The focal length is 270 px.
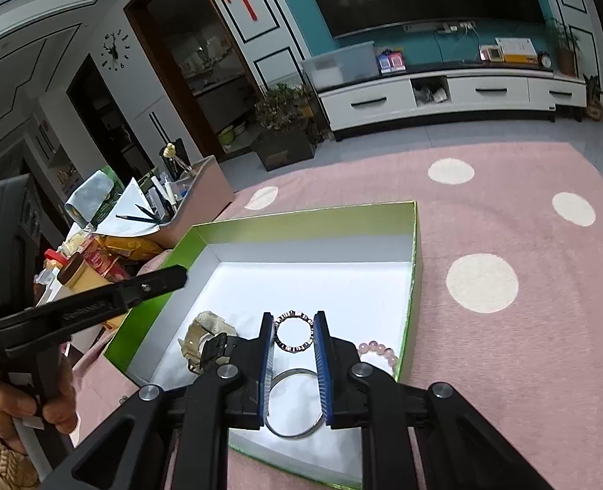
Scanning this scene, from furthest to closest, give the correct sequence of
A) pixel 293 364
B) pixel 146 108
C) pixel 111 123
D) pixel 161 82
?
1. pixel 111 123
2. pixel 146 108
3. pixel 161 82
4. pixel 293 364

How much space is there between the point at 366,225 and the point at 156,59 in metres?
2.794

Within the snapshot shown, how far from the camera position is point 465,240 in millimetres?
241

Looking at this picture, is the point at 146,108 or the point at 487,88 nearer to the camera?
the point at 487,88

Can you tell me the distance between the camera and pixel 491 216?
0.247 metres

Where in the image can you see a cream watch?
(209, 335)

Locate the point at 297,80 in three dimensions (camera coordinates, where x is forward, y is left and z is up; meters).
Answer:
(1.753, 0.025, 1.264)

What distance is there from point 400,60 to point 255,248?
1687 millimetres

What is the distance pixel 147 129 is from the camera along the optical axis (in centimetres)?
240.2

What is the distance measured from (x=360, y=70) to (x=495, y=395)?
1.753 m

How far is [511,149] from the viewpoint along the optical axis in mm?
309

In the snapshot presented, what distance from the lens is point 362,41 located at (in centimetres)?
142.3

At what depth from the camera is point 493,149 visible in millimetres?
328

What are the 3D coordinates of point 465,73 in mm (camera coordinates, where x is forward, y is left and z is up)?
(1125, -997, 1045)

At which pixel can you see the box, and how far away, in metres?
(312, 223), 0.257 metres

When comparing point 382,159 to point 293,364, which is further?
point 382,159

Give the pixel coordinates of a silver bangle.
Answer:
(295, 404)

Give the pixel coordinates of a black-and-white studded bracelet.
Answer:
(294, 333)

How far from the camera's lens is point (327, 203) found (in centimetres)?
39.2

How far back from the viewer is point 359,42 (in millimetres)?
1438

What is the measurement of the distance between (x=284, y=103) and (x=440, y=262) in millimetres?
1823
